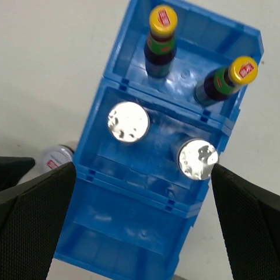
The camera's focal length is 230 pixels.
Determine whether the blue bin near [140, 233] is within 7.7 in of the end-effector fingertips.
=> No.
